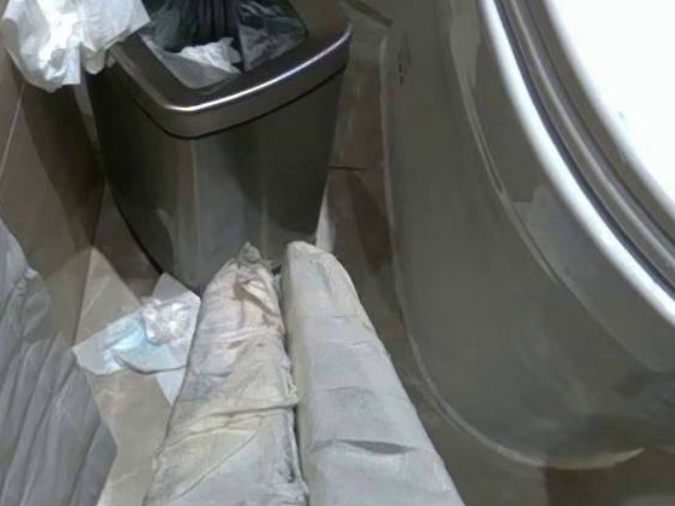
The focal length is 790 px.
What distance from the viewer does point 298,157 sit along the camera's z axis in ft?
2.235

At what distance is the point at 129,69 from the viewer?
1.979 ft

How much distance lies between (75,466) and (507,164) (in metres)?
0.280

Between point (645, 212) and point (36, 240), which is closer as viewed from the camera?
point (645, 212)

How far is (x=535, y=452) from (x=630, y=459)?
0.093 m

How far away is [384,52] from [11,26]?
0.539 meters

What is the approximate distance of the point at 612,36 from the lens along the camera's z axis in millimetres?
407

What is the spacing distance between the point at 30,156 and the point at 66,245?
139 millimetres

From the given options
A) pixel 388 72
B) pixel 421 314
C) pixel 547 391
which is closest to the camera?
pixel 547 391

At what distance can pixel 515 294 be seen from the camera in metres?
0.530

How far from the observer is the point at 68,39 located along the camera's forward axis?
552 millimetres

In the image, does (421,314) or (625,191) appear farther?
(421,314)

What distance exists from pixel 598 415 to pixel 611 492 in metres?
0.207

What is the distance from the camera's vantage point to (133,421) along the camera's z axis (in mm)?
729

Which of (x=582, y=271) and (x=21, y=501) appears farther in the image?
(x=582, y=271)

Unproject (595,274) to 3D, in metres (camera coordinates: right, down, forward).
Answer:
(0.120, 0.012, 0.401)

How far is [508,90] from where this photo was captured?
448 mm

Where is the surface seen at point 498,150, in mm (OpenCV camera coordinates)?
(87, -55, 467)

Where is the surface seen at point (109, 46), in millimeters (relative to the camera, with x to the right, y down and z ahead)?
(-175, -158, 600)

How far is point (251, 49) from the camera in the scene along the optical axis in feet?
2.467

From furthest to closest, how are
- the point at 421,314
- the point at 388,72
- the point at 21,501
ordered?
1. the point at 388,72
2. the point at 421,314
3. the point at 21,501

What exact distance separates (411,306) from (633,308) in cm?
38.1

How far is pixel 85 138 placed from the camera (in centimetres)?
74.8
